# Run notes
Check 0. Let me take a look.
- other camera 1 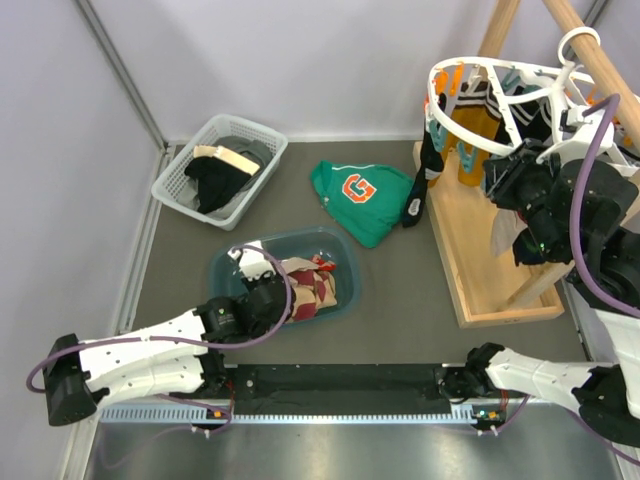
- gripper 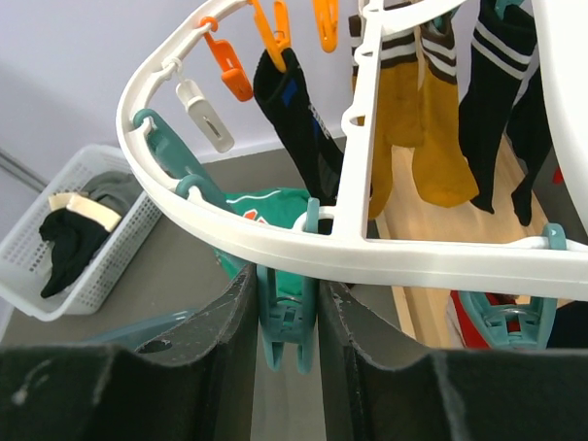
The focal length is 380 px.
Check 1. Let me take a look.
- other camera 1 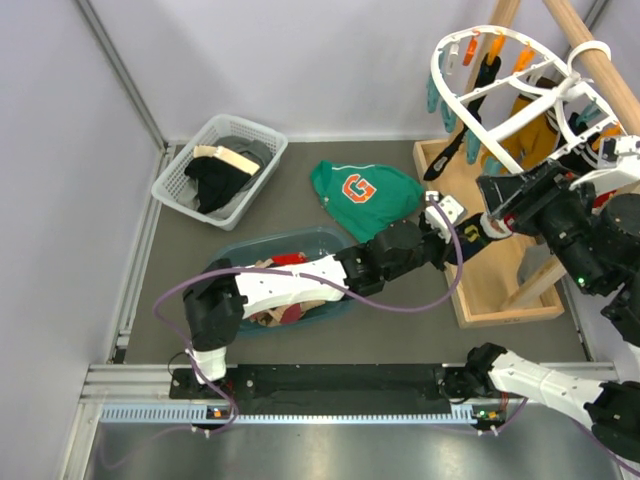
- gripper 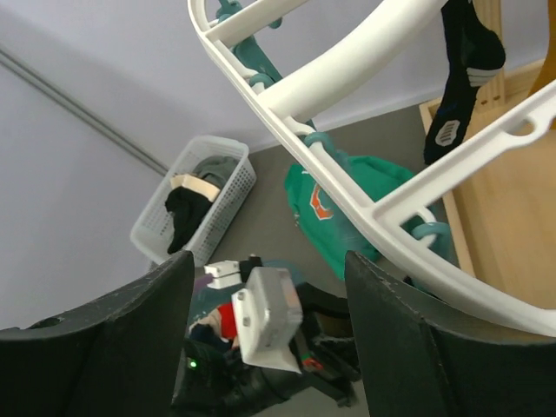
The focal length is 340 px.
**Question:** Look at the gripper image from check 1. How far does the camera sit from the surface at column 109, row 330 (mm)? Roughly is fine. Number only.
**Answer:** 71

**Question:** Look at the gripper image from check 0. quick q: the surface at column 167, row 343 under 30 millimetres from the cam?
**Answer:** No

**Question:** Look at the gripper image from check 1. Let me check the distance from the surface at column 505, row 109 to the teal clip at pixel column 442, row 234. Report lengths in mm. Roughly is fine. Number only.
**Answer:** 640

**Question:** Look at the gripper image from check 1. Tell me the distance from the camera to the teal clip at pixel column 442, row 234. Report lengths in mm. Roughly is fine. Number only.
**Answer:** 125

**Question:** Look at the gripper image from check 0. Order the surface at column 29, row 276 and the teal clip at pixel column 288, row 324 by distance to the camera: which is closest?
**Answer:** teal clip at pixel column 288, row 324

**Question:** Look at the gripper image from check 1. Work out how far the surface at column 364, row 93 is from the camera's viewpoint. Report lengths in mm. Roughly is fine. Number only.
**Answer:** 778

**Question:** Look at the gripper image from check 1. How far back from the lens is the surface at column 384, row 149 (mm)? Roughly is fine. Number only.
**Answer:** 731

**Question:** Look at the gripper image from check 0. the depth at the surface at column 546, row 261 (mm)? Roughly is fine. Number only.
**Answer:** 114

